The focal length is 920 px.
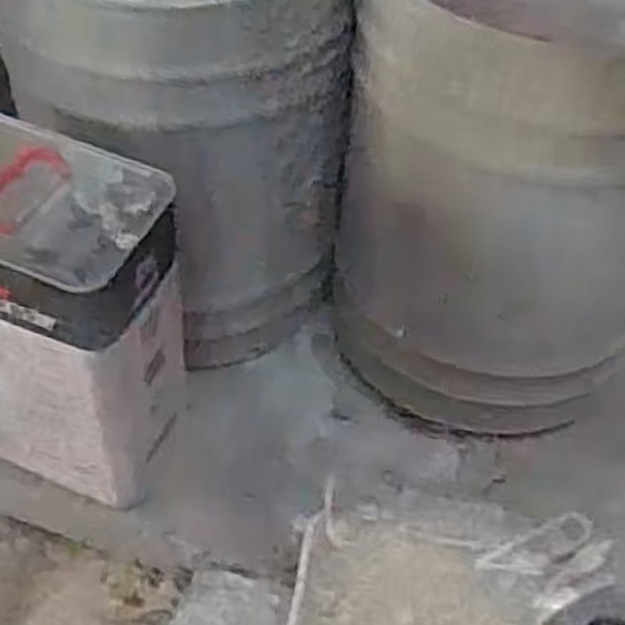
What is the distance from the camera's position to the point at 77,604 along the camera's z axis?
70.8 cm

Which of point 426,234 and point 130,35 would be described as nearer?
point 130,35

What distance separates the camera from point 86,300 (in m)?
0.51

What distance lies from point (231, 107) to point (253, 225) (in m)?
0.10

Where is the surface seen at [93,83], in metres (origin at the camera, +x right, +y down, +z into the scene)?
(-0.142, -0.148, 0.590)

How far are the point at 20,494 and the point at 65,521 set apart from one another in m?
0.05

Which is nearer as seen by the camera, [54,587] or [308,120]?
[308,120]

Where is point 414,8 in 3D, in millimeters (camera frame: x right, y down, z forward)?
(57, -169, 508)

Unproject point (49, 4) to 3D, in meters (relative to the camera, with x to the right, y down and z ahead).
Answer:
(-0.159, -0.187, 0.552)

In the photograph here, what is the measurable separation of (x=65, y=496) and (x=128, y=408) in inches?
5.62

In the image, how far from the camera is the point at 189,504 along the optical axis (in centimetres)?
70.6

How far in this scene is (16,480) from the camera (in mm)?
729

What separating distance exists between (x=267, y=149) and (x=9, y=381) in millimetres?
230

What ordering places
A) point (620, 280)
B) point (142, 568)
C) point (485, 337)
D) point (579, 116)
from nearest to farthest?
point (579, 116)
point (620, 280)
point (485, 337)
point (142, 568)

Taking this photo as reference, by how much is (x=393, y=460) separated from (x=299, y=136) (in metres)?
0.27

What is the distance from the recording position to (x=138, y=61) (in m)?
0.55

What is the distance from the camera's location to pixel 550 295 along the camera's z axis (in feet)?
2.00

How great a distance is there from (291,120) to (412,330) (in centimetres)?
17.9

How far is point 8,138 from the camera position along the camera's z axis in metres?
0.57

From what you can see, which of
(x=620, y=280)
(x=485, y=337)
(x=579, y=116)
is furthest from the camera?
(x=485, y=337)

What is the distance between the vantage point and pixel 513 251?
1.959 ft

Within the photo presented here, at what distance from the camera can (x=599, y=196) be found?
1.807ft

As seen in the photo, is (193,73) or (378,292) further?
(378,292)
